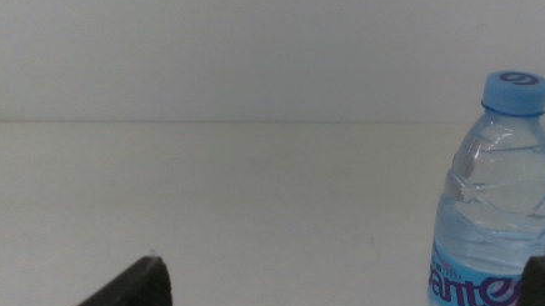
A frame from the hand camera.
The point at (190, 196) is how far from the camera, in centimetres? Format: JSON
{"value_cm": 50.0}
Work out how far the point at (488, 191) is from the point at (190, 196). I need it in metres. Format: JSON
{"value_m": 0.280}
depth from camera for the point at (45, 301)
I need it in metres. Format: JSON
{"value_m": 0.385}
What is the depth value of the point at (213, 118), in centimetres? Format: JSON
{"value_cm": 65.4}
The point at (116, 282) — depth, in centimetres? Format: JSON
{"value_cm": 10.4}
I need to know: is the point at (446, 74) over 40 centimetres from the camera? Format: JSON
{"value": true}
